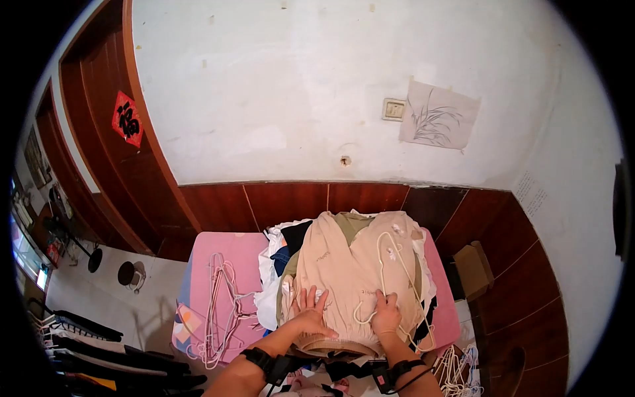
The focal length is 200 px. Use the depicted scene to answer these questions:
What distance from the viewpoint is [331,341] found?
46.0cm

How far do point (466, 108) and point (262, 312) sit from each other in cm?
110.7

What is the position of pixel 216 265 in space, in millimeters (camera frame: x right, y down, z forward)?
(-453, 242, 792)

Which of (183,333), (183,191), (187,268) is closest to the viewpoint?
(183,333)

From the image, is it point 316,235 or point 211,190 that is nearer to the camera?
point 316,235

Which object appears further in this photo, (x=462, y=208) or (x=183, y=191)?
(x=462, y=208)

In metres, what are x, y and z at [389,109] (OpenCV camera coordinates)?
(0.258, -0.370, 0.649)

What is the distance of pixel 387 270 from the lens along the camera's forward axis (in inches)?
23.34

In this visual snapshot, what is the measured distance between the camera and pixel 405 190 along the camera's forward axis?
3.117 ft

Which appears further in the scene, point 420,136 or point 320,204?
point 320,204

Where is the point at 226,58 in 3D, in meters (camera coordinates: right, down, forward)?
(-0.318, -0.521, 0.495)

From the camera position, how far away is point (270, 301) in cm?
59.0

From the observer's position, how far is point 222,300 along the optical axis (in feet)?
2.250

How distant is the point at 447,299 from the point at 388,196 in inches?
22.36

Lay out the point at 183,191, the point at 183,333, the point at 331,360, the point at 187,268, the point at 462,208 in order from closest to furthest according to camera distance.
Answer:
the point at 331,360, the point at 183,333, the point at 187,268, the point at 183,191, the point at 462,208

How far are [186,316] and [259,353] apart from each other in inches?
21.40

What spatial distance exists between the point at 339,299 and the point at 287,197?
54.7 centimetres

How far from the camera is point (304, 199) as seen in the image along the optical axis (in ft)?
3.063

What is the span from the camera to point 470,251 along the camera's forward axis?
1.251 meters

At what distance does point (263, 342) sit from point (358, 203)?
0.766 m

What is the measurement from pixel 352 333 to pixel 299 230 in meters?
0.412

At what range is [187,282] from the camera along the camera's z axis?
724mm

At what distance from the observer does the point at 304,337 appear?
47.3 centimetres
